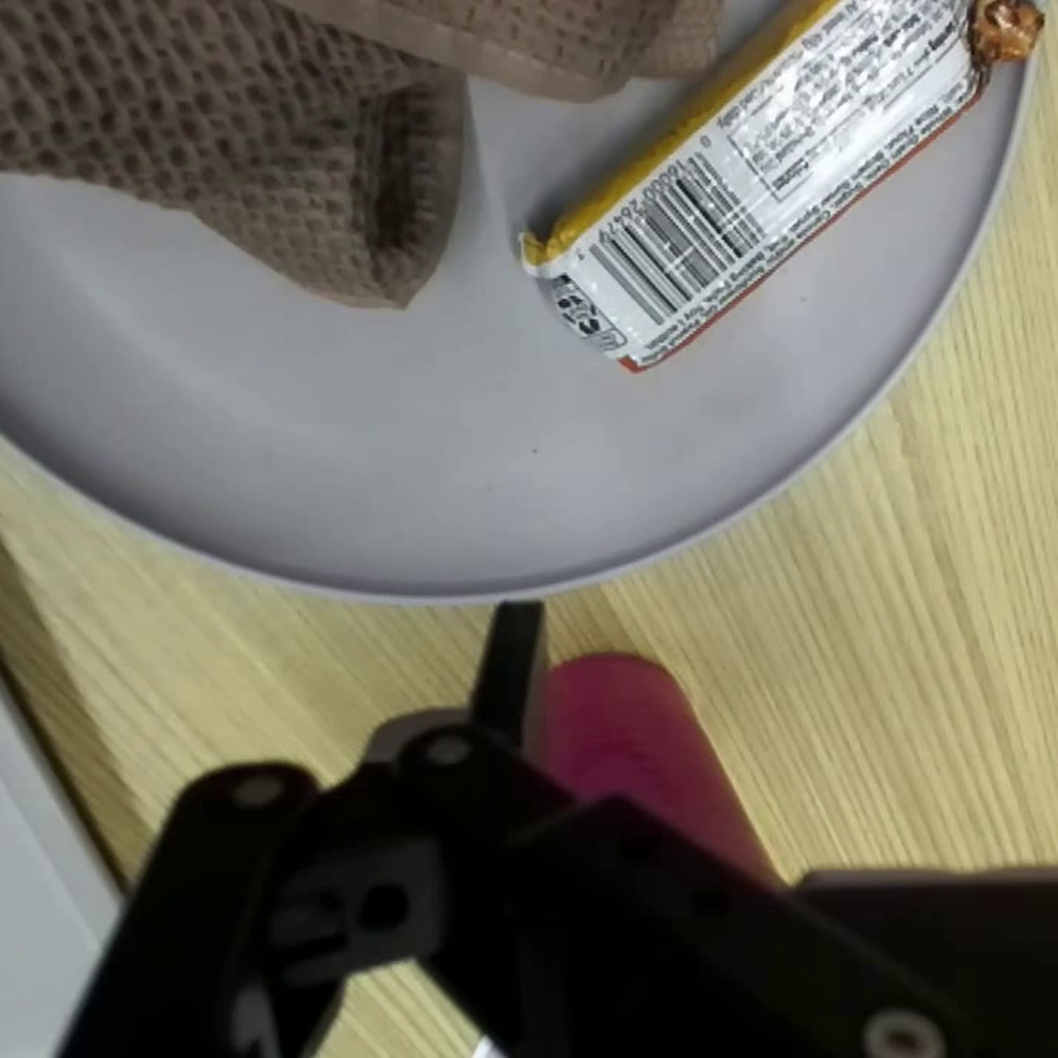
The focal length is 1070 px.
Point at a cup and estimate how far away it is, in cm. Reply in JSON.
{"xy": [642, 735], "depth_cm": 29.4}
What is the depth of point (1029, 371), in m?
0.30
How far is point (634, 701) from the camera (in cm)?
30.8
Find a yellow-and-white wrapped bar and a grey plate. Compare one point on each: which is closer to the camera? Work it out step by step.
Yellow-and-white wrapped bar: at (745, 177), depth ≈ 23.1 cm
Grey plate: at (391, 484), depth ≈ 28.2 cm
Comparison: 23.1 < 28.2
Answer: yellow-and-white wrapped bar
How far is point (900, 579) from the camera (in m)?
0.33
